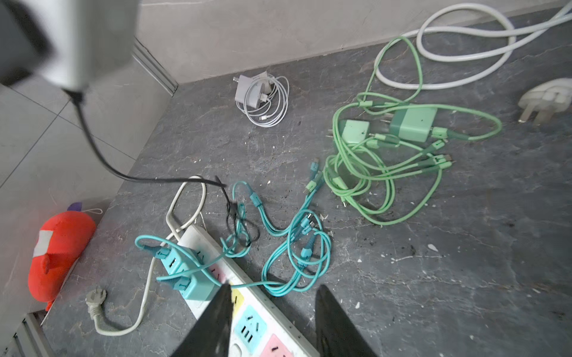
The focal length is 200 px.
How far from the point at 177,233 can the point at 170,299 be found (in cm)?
10.9

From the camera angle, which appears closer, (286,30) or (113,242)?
(286,30)

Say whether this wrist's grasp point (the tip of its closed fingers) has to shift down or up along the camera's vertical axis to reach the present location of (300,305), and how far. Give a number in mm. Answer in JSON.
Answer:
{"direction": "down", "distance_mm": 99}

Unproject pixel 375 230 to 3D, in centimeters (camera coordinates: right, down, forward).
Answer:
(12.7, 6.1, 25.0)

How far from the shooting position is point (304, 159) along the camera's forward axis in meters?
0.341

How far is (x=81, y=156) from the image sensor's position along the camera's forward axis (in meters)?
0.564

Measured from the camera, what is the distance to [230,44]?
0.527 m

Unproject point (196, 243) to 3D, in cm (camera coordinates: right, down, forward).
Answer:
(-12.5, 9.9, 32.6)

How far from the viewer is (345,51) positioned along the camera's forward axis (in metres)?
0.409

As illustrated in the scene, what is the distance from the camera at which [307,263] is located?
24.0cm

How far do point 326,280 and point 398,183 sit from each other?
0.493ft

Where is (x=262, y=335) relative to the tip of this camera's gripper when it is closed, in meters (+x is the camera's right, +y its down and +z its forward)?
(-0.012, 0.116, 0.132)

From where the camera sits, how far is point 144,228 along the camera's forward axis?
44.9 cm

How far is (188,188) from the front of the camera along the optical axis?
1.441 ft

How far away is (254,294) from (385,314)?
0.487 ft

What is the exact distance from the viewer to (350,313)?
22.6cm

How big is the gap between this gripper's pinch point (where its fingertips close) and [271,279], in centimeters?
20.2

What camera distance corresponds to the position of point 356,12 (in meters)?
0.377

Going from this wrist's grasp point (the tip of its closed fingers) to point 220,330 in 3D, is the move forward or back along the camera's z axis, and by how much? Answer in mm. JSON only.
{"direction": "back", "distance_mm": 21}

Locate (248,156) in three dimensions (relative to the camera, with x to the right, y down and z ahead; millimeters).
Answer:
(-50, -40, 401)

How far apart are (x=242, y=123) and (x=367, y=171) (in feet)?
0.964

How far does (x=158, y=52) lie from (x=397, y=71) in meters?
0.685

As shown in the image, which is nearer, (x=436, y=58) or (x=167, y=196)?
(x=436, y=58)

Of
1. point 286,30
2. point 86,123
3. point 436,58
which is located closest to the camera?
point 436,58

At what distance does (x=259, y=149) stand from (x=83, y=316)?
48.7cm

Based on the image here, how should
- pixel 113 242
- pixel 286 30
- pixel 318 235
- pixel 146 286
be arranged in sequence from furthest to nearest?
pixel 113 242
pixel 286 30
pixel 146 286
pixel 318 235

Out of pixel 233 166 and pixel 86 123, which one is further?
pixel 86 123
